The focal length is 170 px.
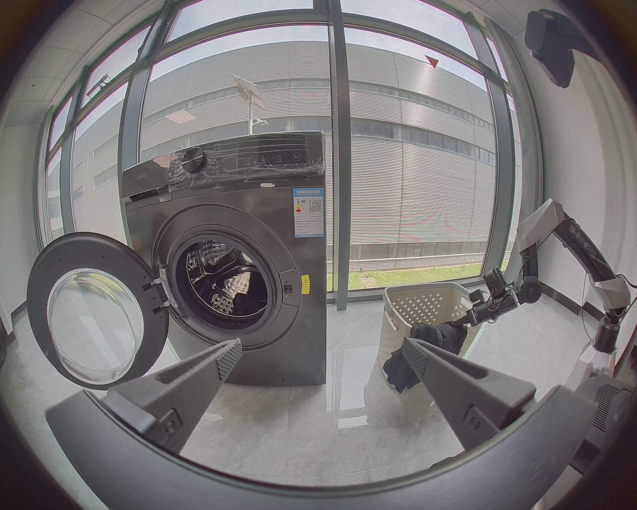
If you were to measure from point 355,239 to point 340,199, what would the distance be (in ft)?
1.04

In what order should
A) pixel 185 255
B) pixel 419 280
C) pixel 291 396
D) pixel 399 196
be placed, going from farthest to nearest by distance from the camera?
pixel 419 280 > pixel 399 196 > pixel 291 396 > pixel 185 255

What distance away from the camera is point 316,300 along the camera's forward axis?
1.487 feet

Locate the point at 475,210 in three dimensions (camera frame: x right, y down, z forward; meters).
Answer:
(1.303, -0.353, 1.103)

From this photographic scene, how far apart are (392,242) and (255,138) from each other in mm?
1051

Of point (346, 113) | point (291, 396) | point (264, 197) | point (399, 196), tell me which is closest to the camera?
point (264, 197)

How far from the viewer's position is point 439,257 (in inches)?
47.88

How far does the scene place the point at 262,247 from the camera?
0.40m

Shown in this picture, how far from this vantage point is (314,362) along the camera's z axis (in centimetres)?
53.6

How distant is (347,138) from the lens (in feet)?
2.56

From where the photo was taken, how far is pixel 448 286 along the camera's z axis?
65.3cm

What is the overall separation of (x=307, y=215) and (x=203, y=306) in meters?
0.47

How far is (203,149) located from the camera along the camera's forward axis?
0.31 metres

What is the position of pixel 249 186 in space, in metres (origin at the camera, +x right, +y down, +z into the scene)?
(-0.148, -0.143, 0.345)

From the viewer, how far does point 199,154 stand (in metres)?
0.30

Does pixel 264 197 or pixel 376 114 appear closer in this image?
pixel 264 197

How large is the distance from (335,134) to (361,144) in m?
0.19

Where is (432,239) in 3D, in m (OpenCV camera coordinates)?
(0.848, -0.099, 1.146)

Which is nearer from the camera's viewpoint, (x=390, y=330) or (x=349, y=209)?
(x=390, y=330)

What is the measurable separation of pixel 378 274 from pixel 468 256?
0.91 metres

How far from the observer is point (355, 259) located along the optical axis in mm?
1152

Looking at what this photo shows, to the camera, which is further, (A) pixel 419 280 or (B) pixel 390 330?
(A) pixel 419 280

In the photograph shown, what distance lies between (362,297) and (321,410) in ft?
2.58
